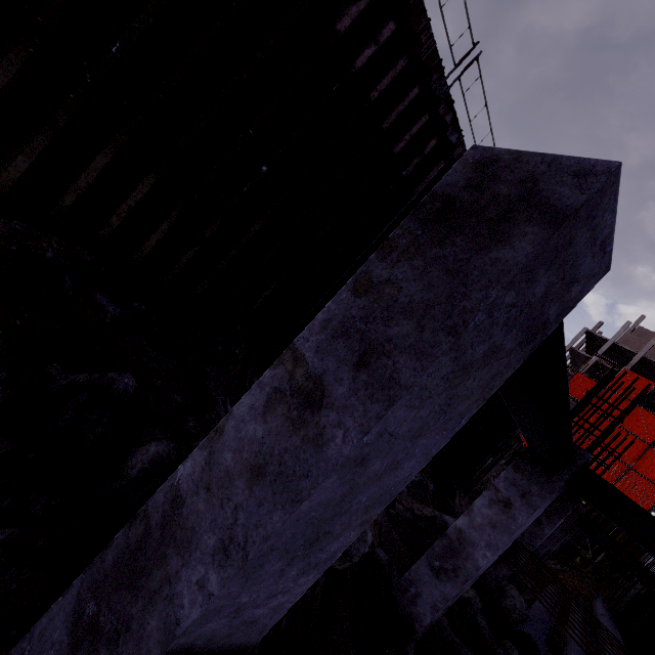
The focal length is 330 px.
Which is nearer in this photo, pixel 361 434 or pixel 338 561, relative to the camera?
pixel 361 434

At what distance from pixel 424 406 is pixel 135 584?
1.42 metres

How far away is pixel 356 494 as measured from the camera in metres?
1.32

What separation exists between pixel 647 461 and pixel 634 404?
56.3 metres

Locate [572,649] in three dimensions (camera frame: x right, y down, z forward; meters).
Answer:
(6.60, 8.66, 8.81)

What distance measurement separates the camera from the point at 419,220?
1.47 metres

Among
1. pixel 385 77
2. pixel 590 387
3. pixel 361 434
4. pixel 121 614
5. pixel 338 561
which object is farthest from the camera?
pixel 590 387

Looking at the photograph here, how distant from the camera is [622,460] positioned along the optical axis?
44562 mm

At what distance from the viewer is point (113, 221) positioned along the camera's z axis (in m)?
4.35

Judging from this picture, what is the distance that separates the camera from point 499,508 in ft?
15.9

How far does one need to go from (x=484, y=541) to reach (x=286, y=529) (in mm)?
4973

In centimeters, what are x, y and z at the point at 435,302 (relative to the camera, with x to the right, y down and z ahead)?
(40, -9, 122)

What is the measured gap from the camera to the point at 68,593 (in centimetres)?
159

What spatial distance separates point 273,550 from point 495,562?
32.8 ft

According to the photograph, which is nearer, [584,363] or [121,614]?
[121,614]

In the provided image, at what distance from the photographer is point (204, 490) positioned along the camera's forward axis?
4.65 ft

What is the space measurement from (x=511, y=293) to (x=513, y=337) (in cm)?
27

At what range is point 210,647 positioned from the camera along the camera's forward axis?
1337 mm

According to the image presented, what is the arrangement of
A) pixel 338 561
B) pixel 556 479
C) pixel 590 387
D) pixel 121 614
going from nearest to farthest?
pixel 121 614
pixel 338 561
pixel 556 479
pixel 590 387

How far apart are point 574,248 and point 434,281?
520 mm

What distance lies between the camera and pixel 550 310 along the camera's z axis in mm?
1388

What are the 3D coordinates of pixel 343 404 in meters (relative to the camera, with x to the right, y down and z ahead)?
(0.06, 0.29, 1.23)

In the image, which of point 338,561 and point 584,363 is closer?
point 338,561
